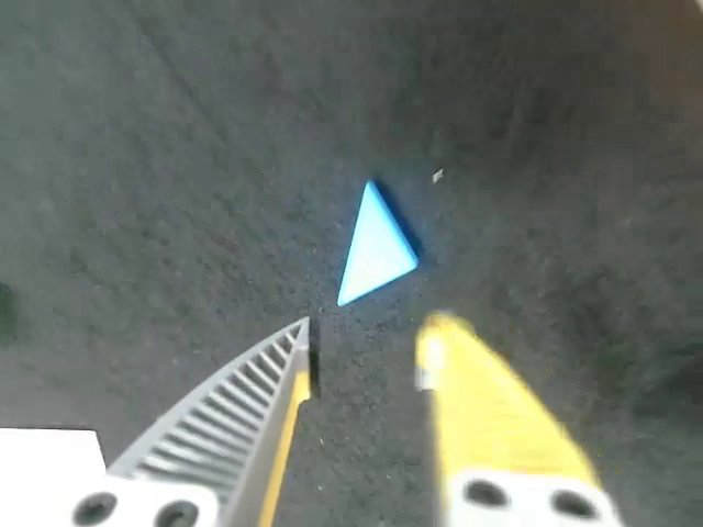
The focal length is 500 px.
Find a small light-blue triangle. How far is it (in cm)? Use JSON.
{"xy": [376, 248], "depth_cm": 18.6}
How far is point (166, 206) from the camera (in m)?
0.207
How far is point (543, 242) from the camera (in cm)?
17.1
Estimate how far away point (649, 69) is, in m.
0.150
